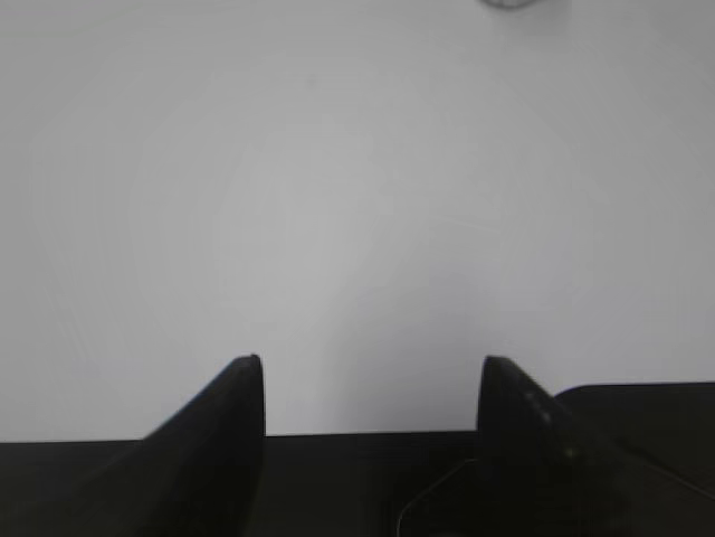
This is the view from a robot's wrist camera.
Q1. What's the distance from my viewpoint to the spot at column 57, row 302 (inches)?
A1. Around 13.2 in

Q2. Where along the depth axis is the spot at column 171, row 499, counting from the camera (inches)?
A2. Around 2.7 in

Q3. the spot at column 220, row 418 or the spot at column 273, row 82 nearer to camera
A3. The spot at column 220, row 418

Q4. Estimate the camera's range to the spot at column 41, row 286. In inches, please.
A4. Around 13.3 in

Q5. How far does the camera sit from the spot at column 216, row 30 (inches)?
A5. Around 14.9 in

